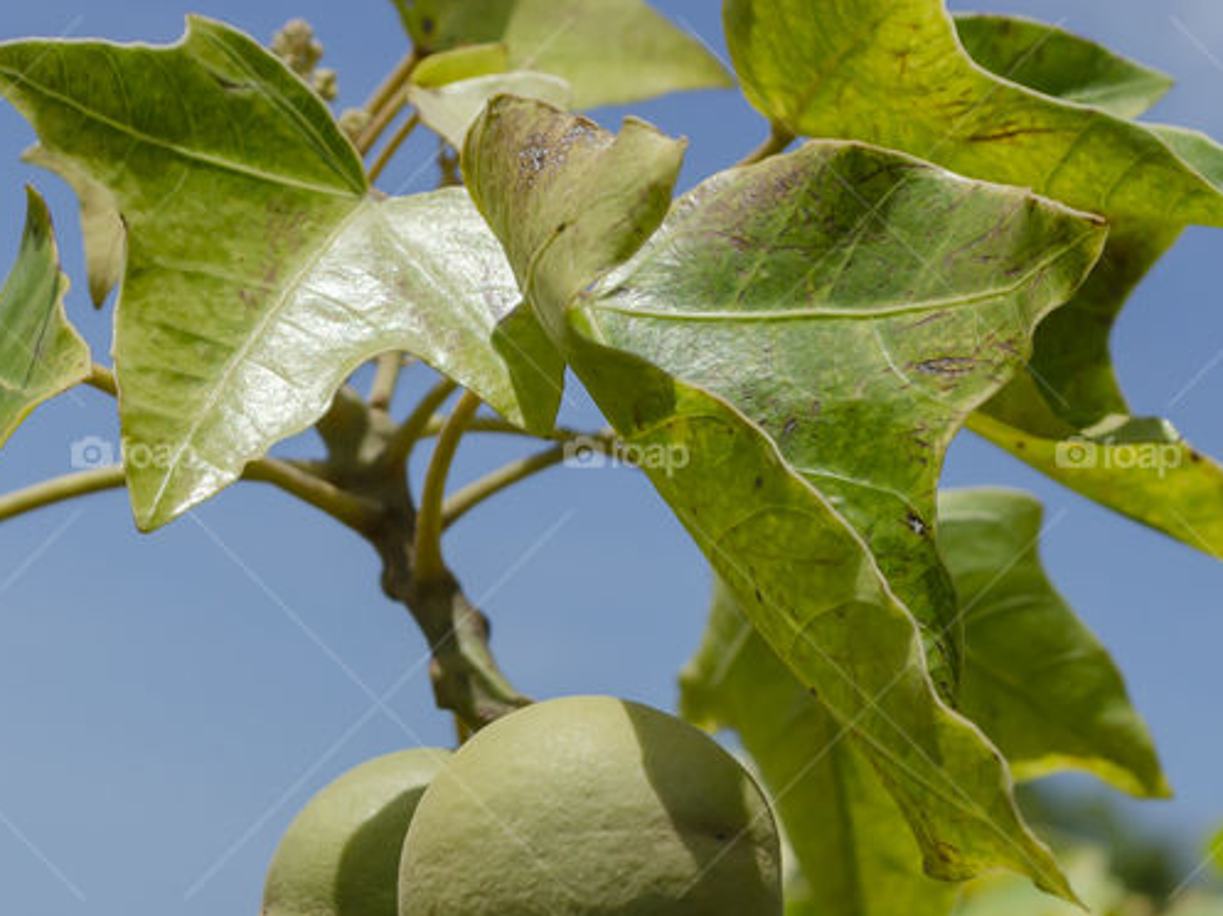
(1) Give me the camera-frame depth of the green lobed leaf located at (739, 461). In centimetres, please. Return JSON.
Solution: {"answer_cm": 29.4}
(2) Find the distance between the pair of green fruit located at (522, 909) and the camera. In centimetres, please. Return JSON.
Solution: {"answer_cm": 31.1}
